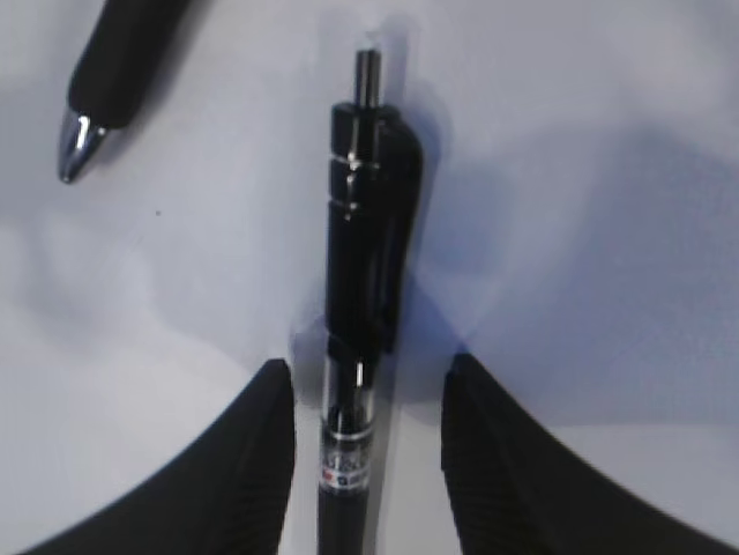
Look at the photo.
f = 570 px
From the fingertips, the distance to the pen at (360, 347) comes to 1.6cm.
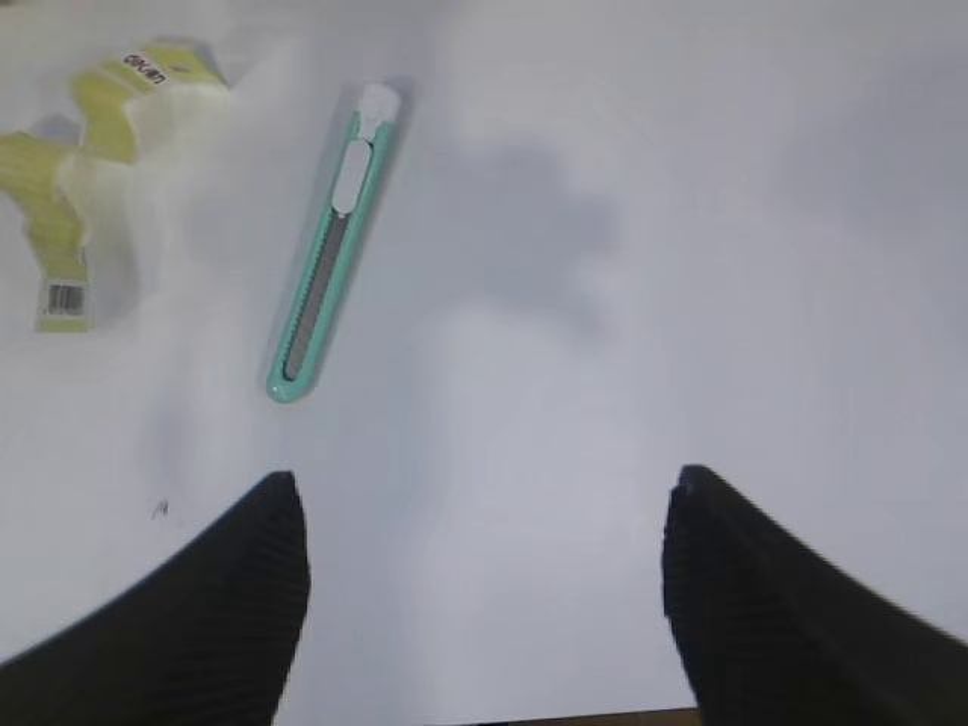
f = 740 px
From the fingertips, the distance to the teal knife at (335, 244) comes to 18.2cm.
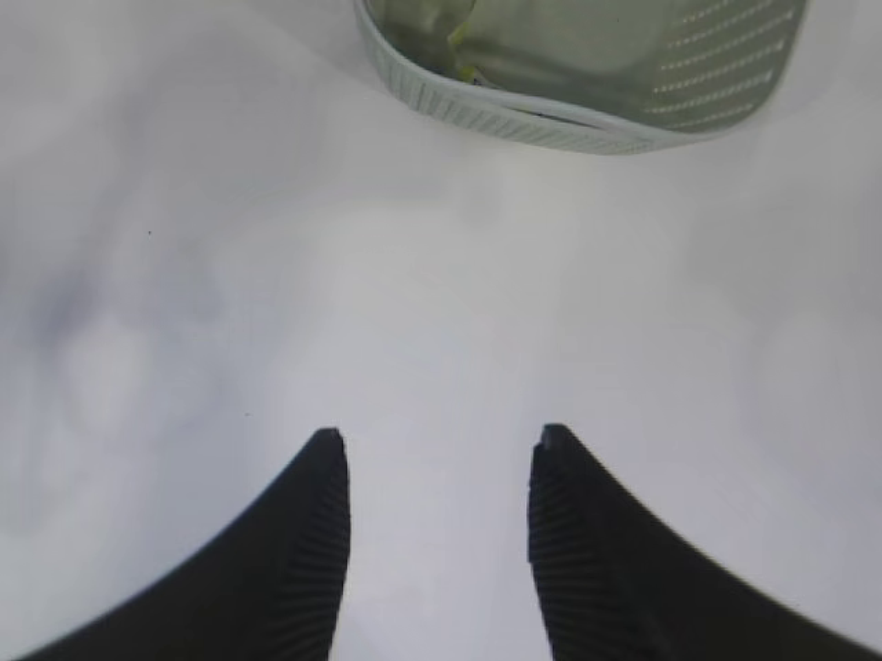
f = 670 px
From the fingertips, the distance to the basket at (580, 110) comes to 13.7cm.
